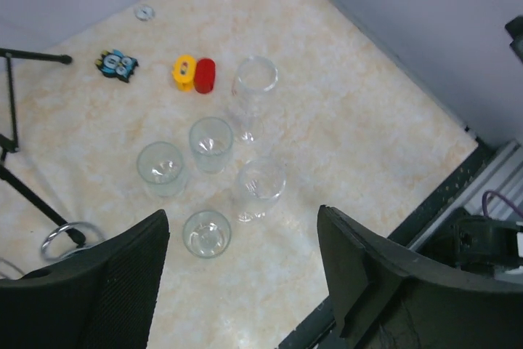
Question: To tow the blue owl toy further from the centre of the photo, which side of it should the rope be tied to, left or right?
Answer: left

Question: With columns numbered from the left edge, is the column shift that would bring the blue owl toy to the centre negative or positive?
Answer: positive

